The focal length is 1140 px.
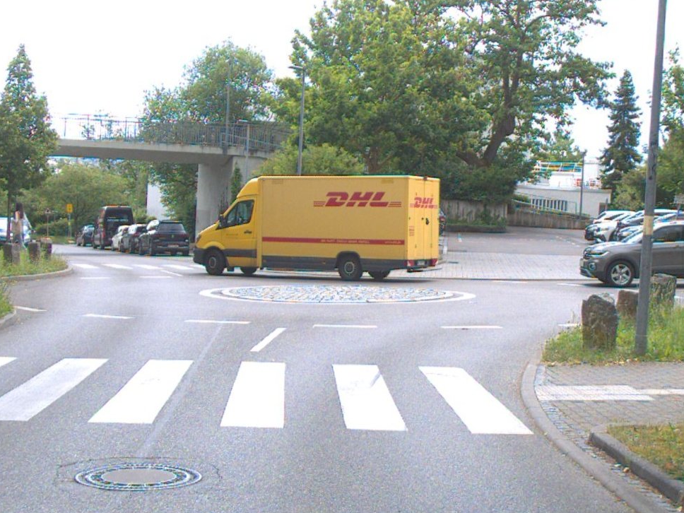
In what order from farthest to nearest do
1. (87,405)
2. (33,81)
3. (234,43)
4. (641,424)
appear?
(234,43) → (33,81) → (87,405) → (641,424)

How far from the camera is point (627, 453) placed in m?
7.75

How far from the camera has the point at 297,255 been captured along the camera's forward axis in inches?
1221

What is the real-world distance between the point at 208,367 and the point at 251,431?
391cm

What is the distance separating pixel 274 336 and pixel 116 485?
340 inches

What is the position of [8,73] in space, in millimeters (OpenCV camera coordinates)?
(-11766, -6157, 40008)

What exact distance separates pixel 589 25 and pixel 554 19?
7.72 ft

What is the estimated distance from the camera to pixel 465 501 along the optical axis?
6617 mm

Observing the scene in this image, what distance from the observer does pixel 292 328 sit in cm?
1673

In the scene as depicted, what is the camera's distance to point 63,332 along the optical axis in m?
15.7

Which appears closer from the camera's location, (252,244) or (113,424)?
(113,424)

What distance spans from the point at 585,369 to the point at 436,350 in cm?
226

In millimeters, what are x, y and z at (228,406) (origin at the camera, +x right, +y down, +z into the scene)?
(-971, 1227, 9801)

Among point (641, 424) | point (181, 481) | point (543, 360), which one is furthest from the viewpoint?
point (543, 360)

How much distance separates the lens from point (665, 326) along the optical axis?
15.4 meters

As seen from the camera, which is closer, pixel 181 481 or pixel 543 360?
pixel 181 481

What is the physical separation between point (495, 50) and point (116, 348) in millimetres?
56706

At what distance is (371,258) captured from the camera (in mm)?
29967

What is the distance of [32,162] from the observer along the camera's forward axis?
3976 cm

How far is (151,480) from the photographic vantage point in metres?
6.94

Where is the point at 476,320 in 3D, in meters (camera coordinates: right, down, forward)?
(2.17, 0.99, 18.43)

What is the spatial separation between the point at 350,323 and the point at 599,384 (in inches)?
252

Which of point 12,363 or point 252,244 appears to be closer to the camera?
point 12,363
